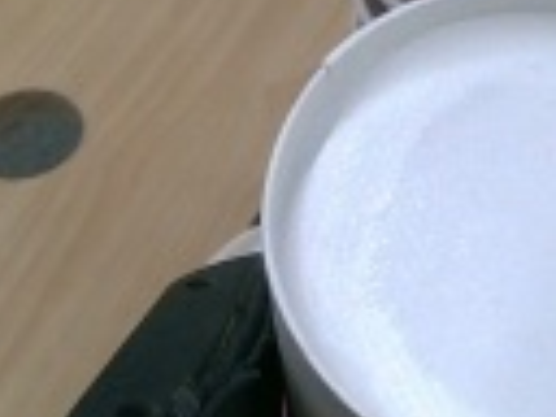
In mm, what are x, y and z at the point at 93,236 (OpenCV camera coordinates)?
(-71, 12, 398)

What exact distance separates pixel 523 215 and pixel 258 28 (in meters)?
0.380

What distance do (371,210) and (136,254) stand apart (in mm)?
309

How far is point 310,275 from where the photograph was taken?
0.279ft

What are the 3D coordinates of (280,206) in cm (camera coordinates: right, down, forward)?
(0.1, 0.0, 8.7)

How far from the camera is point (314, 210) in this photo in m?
0.088

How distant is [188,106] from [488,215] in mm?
353

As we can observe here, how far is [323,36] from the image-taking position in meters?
0.449

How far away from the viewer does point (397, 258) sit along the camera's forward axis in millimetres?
85

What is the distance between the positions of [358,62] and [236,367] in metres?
0.032

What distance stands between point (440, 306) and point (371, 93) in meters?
0.024

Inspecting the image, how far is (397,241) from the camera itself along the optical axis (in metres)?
0.086

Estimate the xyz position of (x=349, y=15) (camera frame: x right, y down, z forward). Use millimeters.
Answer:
(36, -90, 455)

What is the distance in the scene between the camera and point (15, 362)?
0.367 meters

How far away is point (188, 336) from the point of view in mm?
89

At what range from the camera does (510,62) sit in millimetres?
95

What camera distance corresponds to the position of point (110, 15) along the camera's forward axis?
47.0 centimetres
